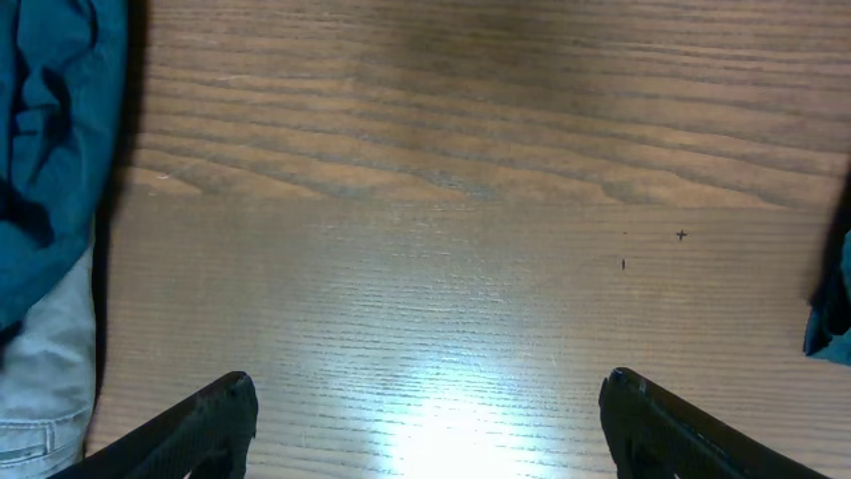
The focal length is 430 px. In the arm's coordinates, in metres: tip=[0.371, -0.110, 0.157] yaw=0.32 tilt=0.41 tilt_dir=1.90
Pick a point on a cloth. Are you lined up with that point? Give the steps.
Cloth: at (48, 353)
Going straight down, the gripper lands at: (428, 284)
Gap right in the image: about -0.214 m
Gap up in the image: about -0.040 m
Image right, in the arm's axes = (cos(yaw), sin(yaw)) = (cos(0.32), sin(0.32)) = (0.949, 0.315)
Image up, in the arm's axes = (-sin(yaw), cos(yaw)) = (-0.315, 0.949)
Move = gap right * image right + gap up * image up = -0.214 * (0.949, 0.315) + (-0.040) * (-0.315, 0.949) = (-0.190, -0.105) m
Target = tip + move = (0.371, -0.110) + (-0.190, -0.105) = (0.181, -0.215) m
Distance to move = sqrt((-0.190)^2 + (-0.105)^2) = 0.217 m
Lined up (within 0.02 m)? 0.217 >= 0.02, so no
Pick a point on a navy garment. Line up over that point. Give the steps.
Navy garment: at (63, 35)
Going straight down, the gripper lands at: (428, 284)
Gap right in the image: about -0.195 m
Gap up in the image: about 0.133 m
Image right, in the arm's axes = (cos(yaw), sin(yaw)) = (cos(0.32), sin(0.32)) = (0.949, 0.315)
Image up, in the arm's axes = (-sin(yaw), cos(yaw)) = (-0.315, 0.949)
Move = gap right * image right + gap up * image up = -0.195 * (0.949, 0.315) + 0.133 * (-0.315, 0.949) = (-0.227, 0.065) m
Target = tip + move = (0.371, -0.110) + (-0.227, 0.065) = (0.144, -0.045) m
Distance to move = sqrt((-0.227)^2 + 0.065^2) = 0.236 m
Lined up already (within 0.02 m)? 0.236 >= 0.02, so no
